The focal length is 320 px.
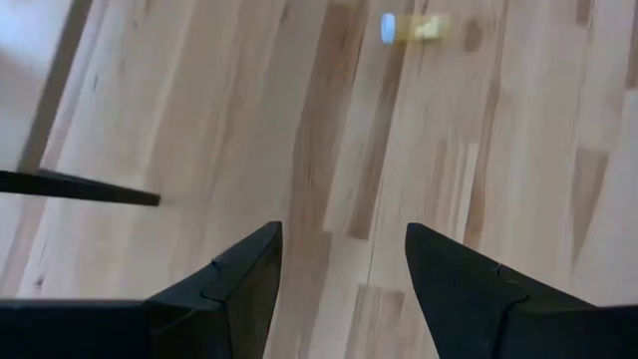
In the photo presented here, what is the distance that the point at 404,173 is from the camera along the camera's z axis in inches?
12.59

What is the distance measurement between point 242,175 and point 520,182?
27.6cm

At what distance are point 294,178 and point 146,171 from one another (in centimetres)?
14.8

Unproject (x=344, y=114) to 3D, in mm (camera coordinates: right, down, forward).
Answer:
(24, -68, 325)

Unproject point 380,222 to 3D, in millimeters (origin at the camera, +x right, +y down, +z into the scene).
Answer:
(58, 40, 316)

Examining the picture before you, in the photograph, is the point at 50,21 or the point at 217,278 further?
the point at 50,21

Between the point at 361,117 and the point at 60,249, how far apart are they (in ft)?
1.067

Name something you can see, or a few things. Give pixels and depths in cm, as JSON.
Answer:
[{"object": "yellow bottle", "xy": [414, 28], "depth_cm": 33.1}]

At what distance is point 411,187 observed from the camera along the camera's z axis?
319 mm

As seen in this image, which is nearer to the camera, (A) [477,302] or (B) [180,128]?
(A) [477,302]

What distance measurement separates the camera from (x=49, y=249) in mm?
314

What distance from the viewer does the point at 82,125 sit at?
0.324m

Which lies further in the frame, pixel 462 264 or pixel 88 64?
pixel 88 64

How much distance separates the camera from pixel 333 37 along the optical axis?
13.04 inches

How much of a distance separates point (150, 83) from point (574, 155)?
43.5 cm

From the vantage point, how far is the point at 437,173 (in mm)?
320

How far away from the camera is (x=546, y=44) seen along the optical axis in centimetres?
32.9

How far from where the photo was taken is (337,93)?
32.6 centimetres
